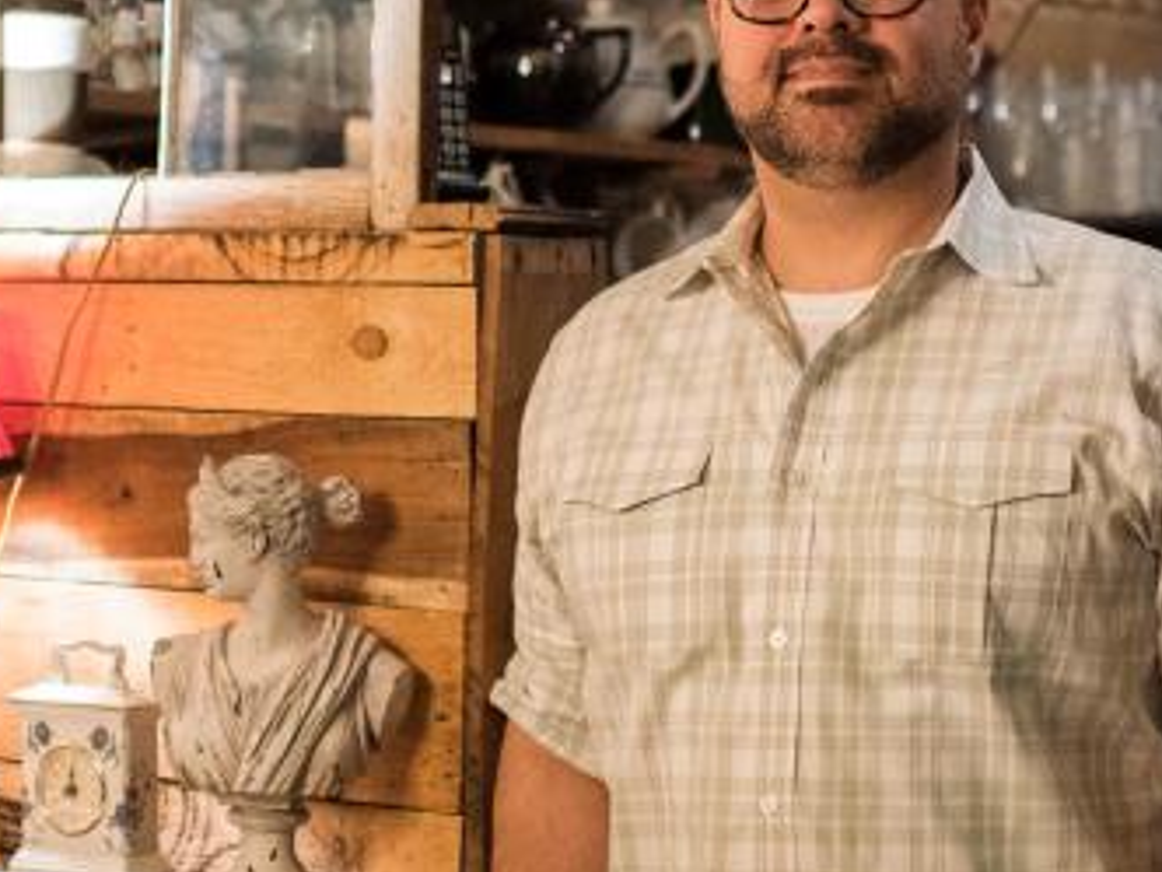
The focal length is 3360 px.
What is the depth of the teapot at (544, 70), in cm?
394.7
